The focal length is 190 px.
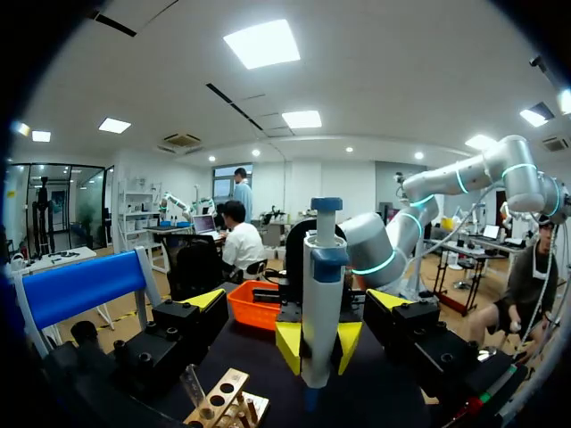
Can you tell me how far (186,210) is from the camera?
8.083ft

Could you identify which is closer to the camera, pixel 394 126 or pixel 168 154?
pixel 394 126

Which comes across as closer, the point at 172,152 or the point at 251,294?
the point at 251,294

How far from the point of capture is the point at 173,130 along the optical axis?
9.157 feet

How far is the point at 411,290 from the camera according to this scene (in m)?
1.989

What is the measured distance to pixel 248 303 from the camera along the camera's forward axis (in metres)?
0.467

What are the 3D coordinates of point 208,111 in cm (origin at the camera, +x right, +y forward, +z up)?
(-135.0, 236.4, 175.4)

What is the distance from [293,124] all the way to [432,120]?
2.455 m

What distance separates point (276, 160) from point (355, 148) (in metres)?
2.442

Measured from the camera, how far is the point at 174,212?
13.565ft

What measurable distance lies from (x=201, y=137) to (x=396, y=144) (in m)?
4.264

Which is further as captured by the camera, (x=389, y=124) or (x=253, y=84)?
(x=389, y=124)

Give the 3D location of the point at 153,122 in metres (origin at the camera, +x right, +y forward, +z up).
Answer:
(-2.455, 2.246, 1.743)

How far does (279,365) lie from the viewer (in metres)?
0.337

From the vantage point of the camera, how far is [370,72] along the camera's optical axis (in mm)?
1497

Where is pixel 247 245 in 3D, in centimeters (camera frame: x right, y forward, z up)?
(-42.9, 168.7, -20.8)

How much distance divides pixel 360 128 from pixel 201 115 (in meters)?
2.888

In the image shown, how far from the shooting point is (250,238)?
5.629 ft

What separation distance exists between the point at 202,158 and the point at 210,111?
2.675 m

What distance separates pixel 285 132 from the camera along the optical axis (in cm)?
355.2

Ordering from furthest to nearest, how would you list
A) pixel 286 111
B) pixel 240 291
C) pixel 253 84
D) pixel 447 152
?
pixel 447 152 → pixel 286 111 → pixel 253 84 → pixel 240 291

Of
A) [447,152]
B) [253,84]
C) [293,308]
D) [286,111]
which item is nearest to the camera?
[293,308]

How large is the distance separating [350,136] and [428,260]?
3327mm
